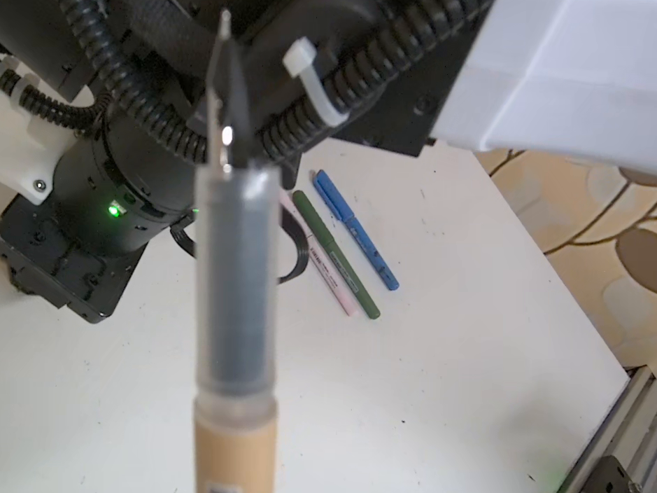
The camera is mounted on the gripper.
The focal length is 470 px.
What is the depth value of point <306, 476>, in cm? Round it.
34cm
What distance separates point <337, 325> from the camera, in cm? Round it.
43cm
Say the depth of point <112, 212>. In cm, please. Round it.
19cm
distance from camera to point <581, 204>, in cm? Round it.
75cm
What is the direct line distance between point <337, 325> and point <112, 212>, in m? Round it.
0.27m
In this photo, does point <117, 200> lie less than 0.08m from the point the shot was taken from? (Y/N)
N
